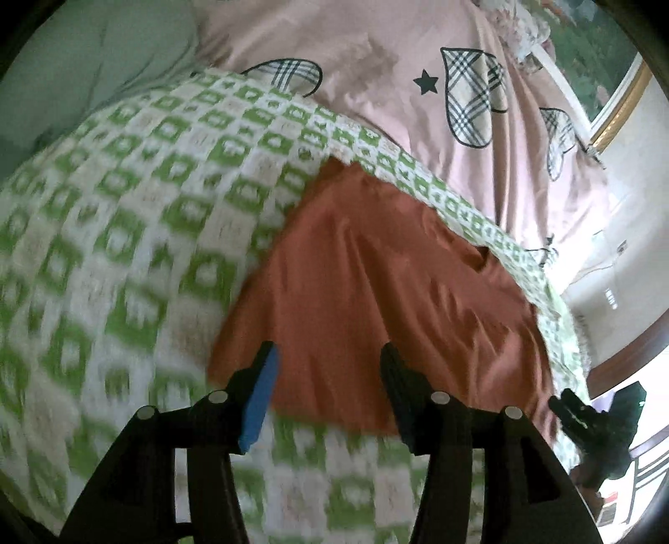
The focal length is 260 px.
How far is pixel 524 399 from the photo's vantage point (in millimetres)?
255

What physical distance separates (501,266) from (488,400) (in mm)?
261

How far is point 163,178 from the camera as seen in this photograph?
18.8 cm

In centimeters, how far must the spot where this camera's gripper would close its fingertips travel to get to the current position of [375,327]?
7.6

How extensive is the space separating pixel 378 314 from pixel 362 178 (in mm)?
180

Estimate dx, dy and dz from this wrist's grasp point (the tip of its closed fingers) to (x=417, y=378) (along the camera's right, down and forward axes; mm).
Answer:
(33, 2, -44)

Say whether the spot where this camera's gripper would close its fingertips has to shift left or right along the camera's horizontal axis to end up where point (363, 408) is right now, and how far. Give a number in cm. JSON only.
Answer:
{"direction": "right", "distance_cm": 2.4}

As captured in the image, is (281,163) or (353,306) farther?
(281,163)

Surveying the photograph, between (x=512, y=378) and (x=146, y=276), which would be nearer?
(x=146, y=276)

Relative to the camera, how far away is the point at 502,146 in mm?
377

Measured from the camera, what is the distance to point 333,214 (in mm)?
245

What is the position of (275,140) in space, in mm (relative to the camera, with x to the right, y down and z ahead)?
(-66, -170, 275)

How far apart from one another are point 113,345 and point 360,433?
0.178 m

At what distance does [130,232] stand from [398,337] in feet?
0.754

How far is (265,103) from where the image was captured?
303mm

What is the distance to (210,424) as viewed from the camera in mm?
62

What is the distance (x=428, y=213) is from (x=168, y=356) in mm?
366

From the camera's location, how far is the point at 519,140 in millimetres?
368

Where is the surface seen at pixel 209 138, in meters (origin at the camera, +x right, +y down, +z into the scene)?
(-0.132, -0.156, 0.229)

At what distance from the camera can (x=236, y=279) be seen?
0.183 meters

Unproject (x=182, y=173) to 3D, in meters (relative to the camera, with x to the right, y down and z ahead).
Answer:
(-0.139, -0.101, 0.200)

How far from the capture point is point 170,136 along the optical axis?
0.677 feet

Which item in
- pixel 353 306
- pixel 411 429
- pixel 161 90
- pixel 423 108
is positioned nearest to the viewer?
pixel 411 429

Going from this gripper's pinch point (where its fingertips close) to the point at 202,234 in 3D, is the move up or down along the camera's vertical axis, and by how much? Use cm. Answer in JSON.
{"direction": "up", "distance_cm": 7.1}

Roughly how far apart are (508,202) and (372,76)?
0.409 metres

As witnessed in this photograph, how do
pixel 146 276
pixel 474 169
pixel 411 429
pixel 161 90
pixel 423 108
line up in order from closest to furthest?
pixel 411 429 < pixel 146 276 < pixel 161 90 < pixel 423 108 < pixel 474 169

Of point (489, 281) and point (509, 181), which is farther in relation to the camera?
point (509, 181)
